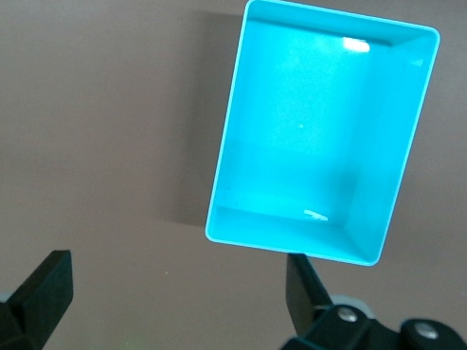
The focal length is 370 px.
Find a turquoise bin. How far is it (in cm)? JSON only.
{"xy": [330, 83], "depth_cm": 55.5}
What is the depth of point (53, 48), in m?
0.55
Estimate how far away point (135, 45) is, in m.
0.55
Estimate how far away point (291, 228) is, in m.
0.56
